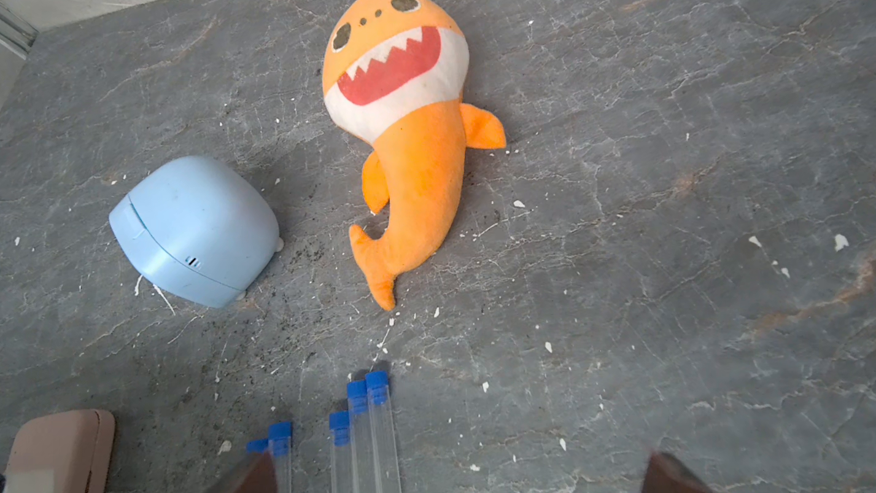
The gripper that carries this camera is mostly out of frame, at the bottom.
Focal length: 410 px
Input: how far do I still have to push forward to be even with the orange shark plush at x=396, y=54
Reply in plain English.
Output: Along the tool axis, the orange shark plush at x=396, y=54 sits beyond the tool tip by 25.4 centimeters.
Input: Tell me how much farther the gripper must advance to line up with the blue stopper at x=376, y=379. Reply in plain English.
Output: The approach depth from the fingertips to the blue stopper at x=376, y=379 is about 15.8 centimeters.
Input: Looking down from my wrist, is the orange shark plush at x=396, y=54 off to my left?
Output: yes
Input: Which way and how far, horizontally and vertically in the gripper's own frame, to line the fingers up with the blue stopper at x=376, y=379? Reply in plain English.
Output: To center the blue stopper at x=376, y=379 on the tool axis, the gripper moves 6.4 centimeters left and 12.9 centimeters down.
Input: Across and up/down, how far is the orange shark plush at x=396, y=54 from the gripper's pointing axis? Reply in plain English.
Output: The alignment correction needed for the orange shark plush at x=396, y=54 in the end effector's frame is 5.0 centimeters left and 6.4 centimeters up.
